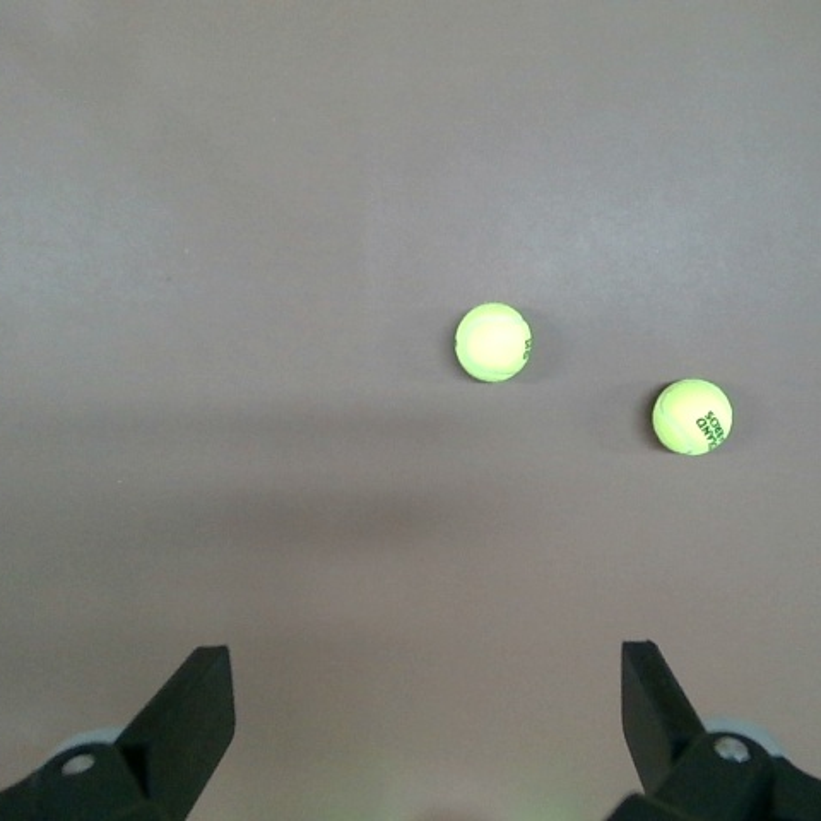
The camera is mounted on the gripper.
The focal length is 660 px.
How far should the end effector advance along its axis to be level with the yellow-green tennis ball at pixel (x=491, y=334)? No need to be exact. Along where the gripper points, the separation between its tips and the yellow-green tennis ball at pixel (x=491, y=334) is 41 centimeters.
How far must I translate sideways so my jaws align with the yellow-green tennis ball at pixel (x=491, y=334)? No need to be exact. Taken left-right from the claw, the yellow-green tennis ball at pixel (x=491, y=334) is located 3 centimeters right.
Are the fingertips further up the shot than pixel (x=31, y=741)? Yes.
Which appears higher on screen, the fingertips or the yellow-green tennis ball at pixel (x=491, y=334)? In the shot, the yellow-green tennis ball at pixel (x=491, y=334) appears higher than the fingertips.
